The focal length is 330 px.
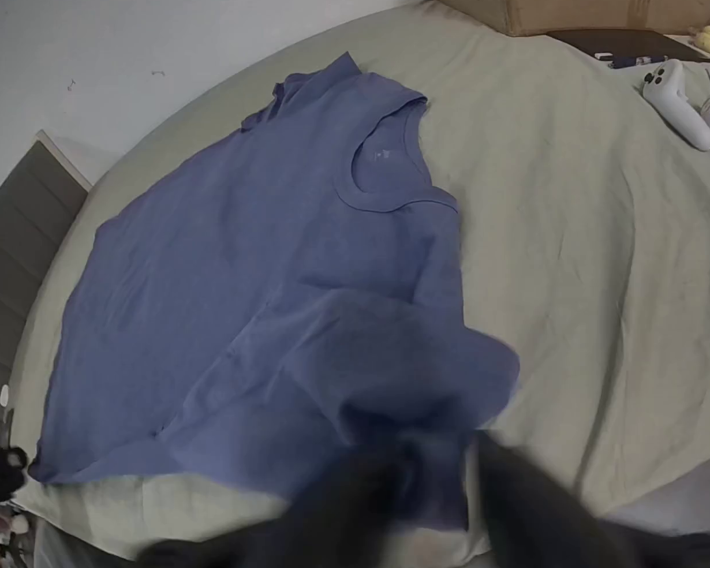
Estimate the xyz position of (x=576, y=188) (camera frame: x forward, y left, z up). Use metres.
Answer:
(0.202, -0.164, 0.076)

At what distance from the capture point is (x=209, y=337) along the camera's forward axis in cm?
25.8

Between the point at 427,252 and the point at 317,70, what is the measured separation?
1.690 feet

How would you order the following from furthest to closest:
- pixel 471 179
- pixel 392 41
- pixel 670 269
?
pixel 392 41 → pixel 471 179 → pixel 670 269

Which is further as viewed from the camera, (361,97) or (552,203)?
(361,97)

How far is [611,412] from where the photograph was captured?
12.7 cm

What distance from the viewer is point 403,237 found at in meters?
0.234

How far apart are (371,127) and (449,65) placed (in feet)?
0.618

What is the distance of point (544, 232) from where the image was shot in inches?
7.66

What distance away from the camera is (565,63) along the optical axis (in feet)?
1.005

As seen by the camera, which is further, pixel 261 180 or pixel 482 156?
pixel 261 180

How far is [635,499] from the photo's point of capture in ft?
0.332

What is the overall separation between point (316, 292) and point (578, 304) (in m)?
0.168

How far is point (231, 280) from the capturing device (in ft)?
0.917

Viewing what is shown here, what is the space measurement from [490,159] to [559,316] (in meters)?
0.151

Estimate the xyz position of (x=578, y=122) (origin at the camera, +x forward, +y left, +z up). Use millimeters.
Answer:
(238, -203, 160)

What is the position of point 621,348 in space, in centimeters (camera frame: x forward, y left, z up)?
(13.9, -14.7, -3.6)

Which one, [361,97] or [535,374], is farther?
[361,97]

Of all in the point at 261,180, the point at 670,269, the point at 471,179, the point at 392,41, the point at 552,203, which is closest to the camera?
the point at 670,269

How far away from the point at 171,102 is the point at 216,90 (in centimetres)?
30.4

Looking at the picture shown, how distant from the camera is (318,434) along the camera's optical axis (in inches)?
6.76

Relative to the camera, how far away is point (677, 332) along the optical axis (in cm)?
12.7

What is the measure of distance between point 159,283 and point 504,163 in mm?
363
